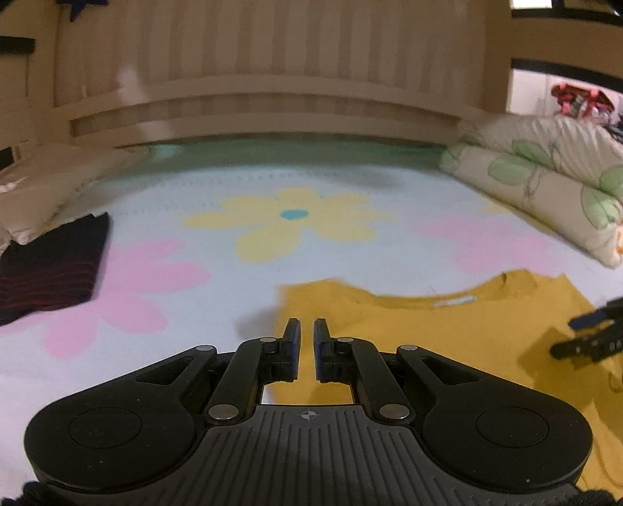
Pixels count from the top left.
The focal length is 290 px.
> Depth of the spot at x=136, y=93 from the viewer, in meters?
0.666 meters
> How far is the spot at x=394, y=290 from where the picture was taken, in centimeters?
29.0 centimeters
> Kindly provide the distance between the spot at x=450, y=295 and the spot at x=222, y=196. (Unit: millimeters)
395 millimeters
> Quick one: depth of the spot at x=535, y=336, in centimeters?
21.3 centimeters
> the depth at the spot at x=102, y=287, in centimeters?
25.9 centimeters
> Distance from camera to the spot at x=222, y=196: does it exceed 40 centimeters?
yes
